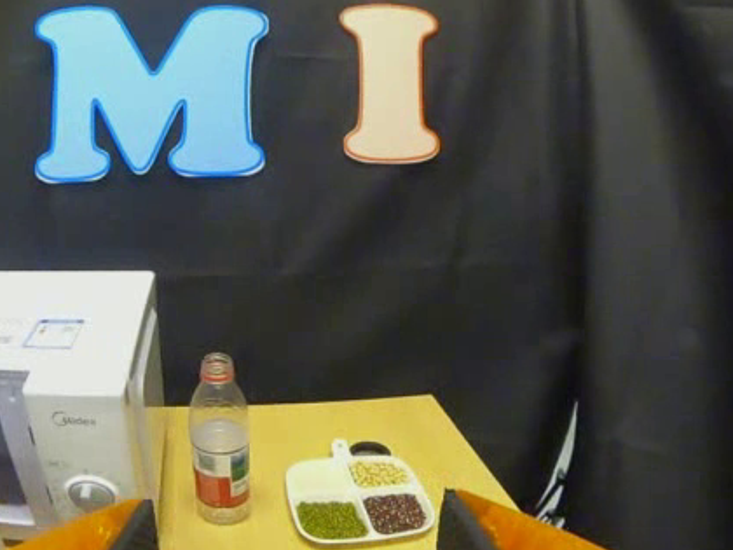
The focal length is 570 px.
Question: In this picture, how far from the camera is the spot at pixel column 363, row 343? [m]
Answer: about 0.910 metres

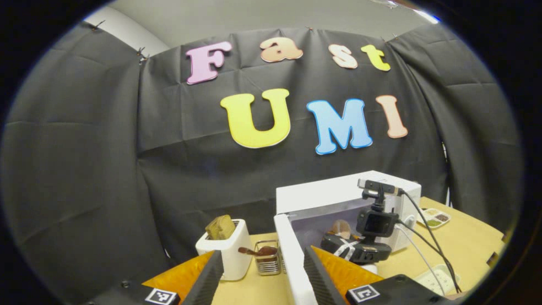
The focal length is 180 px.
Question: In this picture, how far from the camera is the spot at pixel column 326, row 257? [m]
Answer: about 0.113 metres

